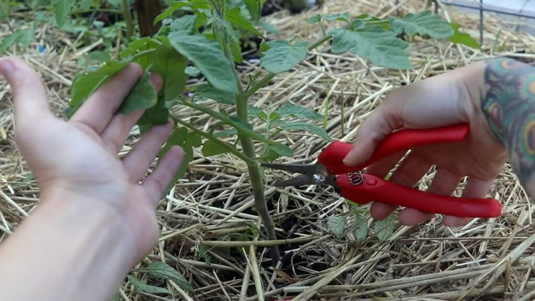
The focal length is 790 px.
**More than 400 millimeters between the camera and the red shear handle at <416, 198>?
a. Yes
b. No**
a

**More than 2000 millimeters between the camera and the spot at pixel <420, 198>?
a. Yes
b. No**
b

**More than 1000 millimeters between the camera and the leaf stem at <227, 121>?
a. Yes
b. No**
b

**More than 1200 millimeters between the camera and the thin branch at <216, 141>?
a. Yes
b. No**
b

